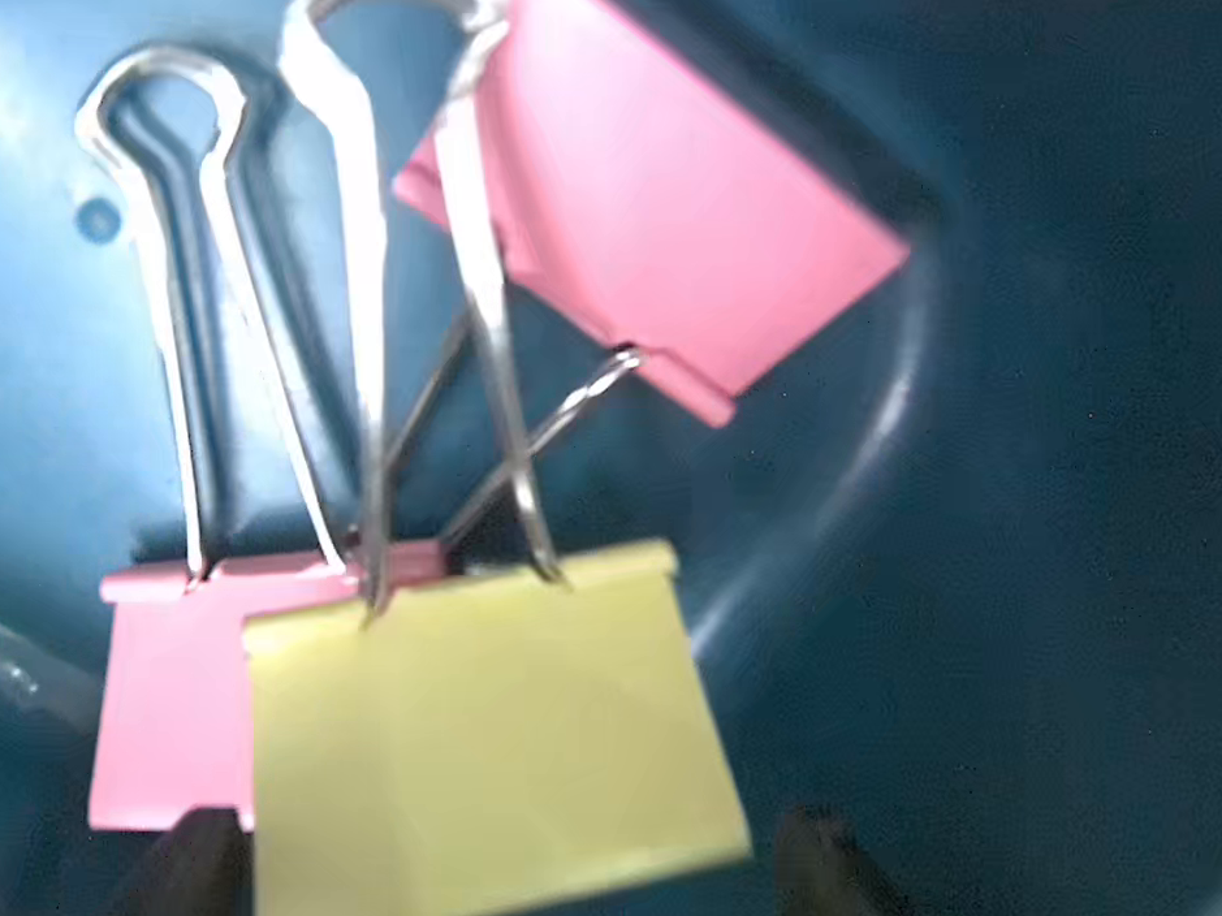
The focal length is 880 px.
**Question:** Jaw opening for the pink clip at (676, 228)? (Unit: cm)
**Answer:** 3.2

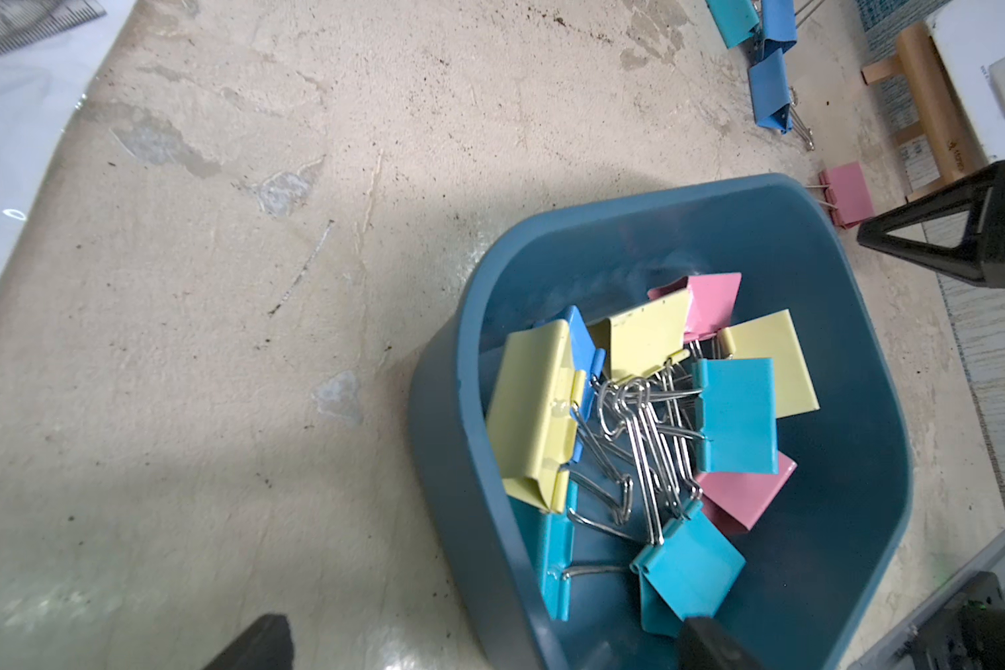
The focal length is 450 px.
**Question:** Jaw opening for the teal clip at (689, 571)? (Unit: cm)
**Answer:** 5.1

